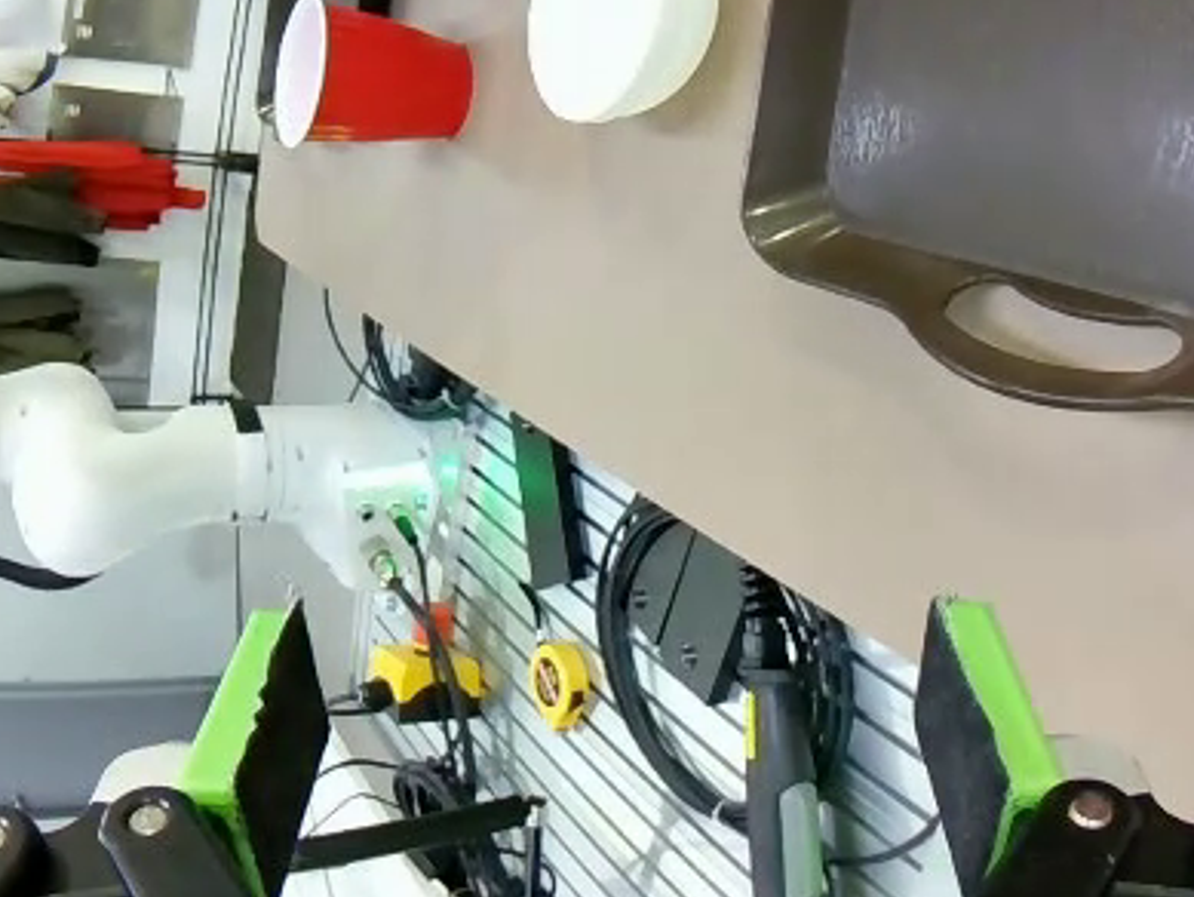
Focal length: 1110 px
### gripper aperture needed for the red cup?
77 mm.

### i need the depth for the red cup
650 mm.

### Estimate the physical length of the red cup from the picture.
127 mm.

